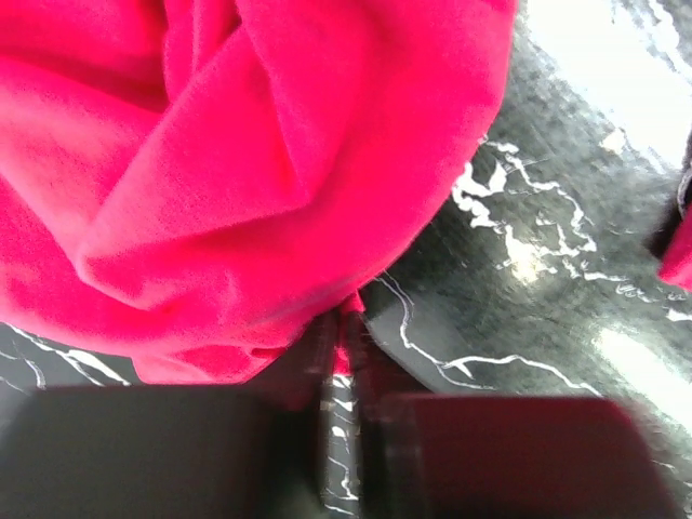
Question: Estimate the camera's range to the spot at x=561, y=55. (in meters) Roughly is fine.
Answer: 0.10 m

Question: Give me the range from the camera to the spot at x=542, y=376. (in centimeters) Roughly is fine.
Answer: 15 cm

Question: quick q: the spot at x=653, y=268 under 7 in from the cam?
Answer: Yes

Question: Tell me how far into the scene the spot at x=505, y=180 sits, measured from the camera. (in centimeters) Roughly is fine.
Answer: 11 cm

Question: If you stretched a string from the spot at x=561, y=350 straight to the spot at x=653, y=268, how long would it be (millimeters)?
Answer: 39 mm

